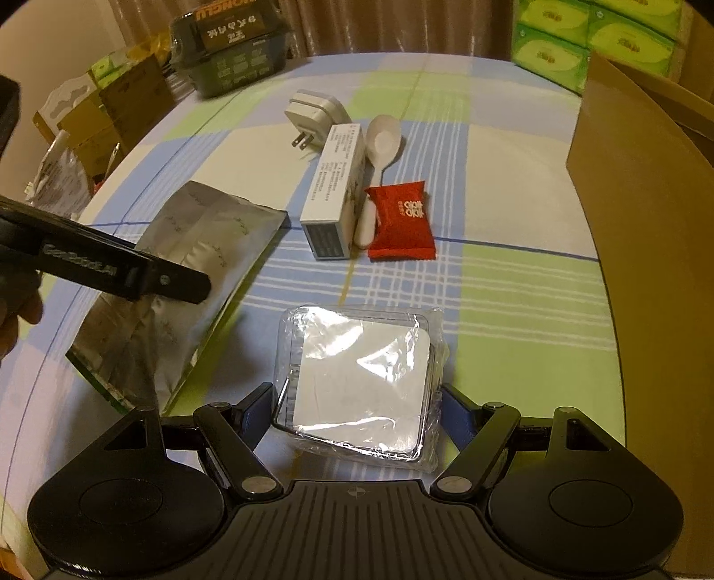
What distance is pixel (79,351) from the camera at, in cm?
About 16 cm
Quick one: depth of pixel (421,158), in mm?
About 284 mm
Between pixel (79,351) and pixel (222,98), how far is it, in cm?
About 48 cm
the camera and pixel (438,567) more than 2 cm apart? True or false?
True
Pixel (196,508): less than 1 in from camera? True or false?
False
